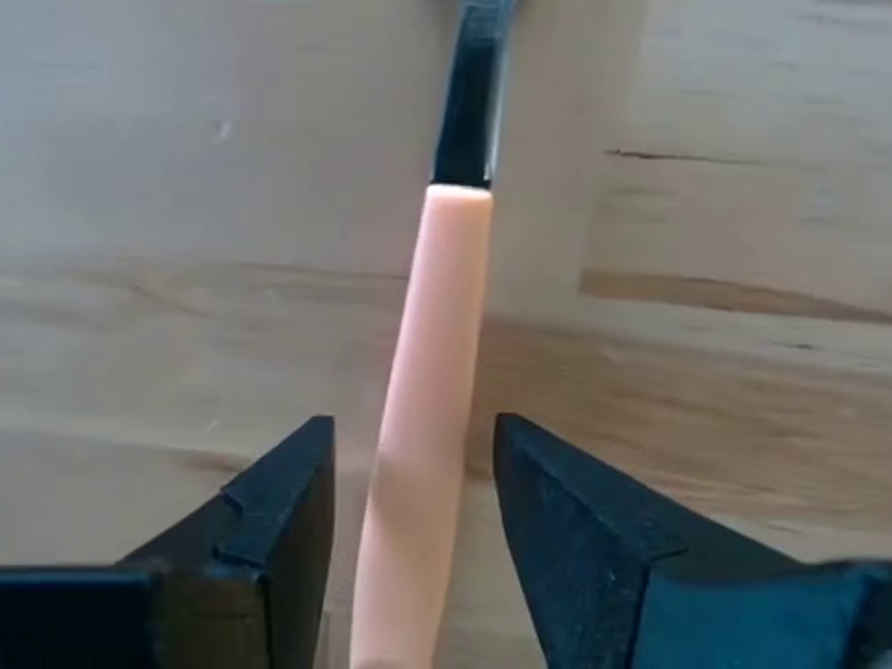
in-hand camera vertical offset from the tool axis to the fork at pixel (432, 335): up: 2 centimetres
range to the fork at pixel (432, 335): 11 centimetres
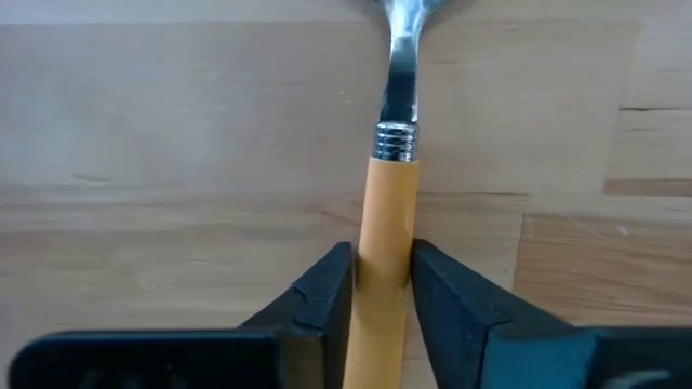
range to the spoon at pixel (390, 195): 9 centimetres
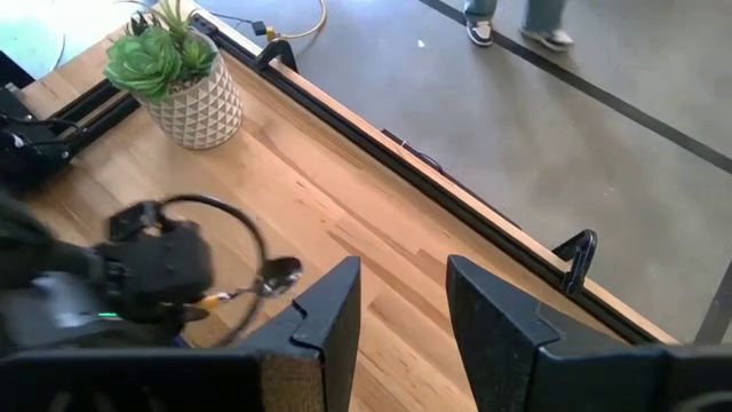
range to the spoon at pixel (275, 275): 41 centimetres
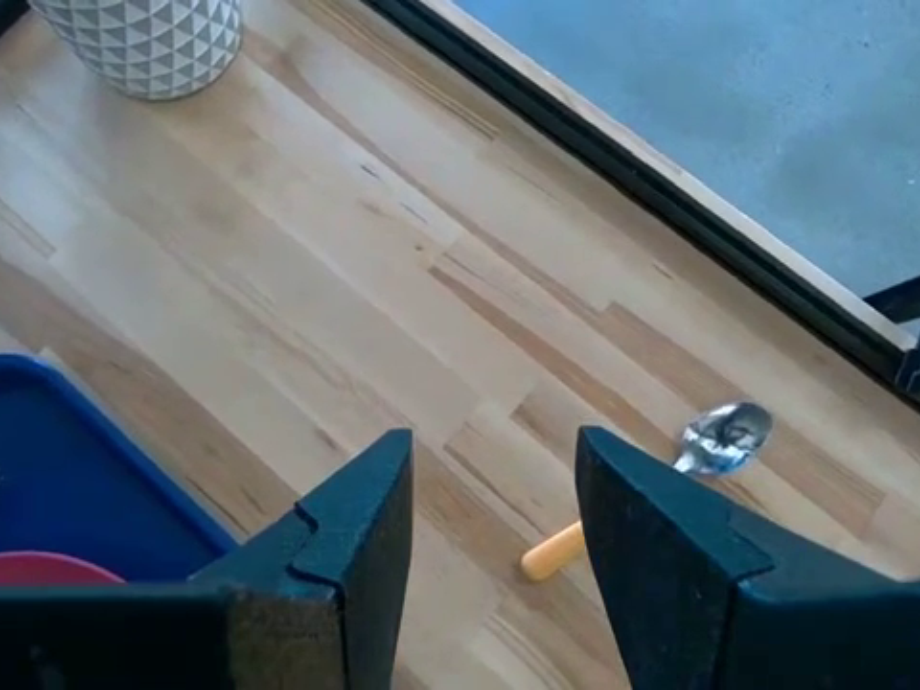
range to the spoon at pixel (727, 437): 41 centimetres
